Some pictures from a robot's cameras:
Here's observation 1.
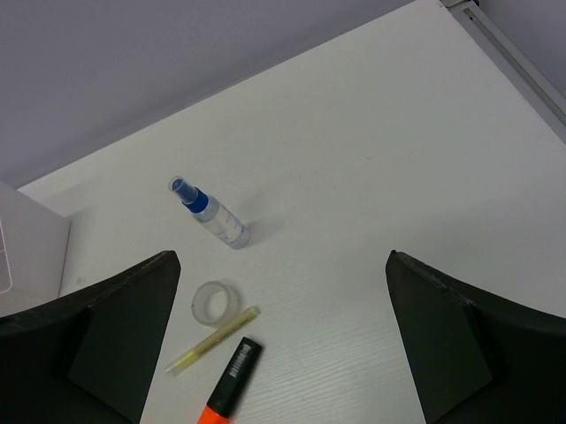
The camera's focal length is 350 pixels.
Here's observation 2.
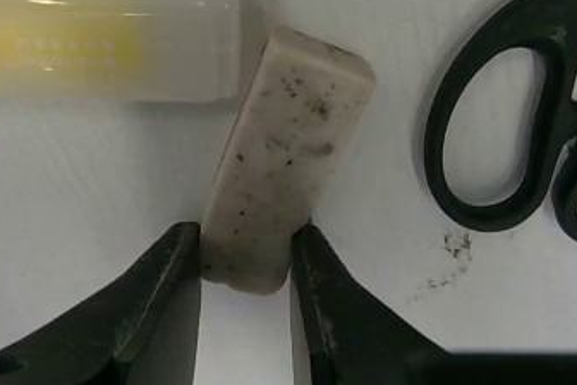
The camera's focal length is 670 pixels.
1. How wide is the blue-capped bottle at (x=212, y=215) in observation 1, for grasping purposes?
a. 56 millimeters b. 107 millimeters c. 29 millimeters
c
